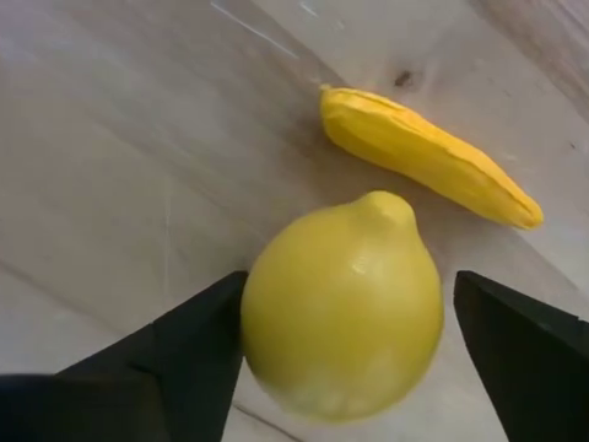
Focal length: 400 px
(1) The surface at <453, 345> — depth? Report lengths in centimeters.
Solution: Estimated at 12.1 cm.
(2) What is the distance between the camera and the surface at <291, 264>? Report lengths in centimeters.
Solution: I'd say 8.2 cm.
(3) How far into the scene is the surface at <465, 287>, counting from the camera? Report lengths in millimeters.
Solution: 99 mm or so.
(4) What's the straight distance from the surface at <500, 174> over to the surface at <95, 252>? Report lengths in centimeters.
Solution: 10.3 cm
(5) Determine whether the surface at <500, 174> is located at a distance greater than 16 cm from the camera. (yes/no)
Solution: No
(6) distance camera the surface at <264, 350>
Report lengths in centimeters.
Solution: About 8.2 cm.
